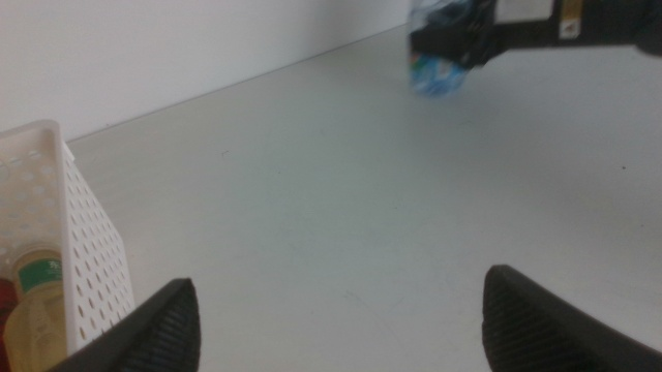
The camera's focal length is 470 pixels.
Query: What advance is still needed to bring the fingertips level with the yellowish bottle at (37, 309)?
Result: 200 millimeters
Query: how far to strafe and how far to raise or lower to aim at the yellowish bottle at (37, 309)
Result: 227 millimeters left and 148 millimeters down
